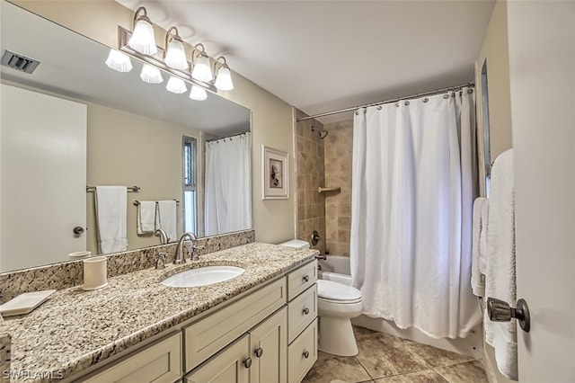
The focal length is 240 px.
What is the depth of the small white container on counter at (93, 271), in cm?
97.6
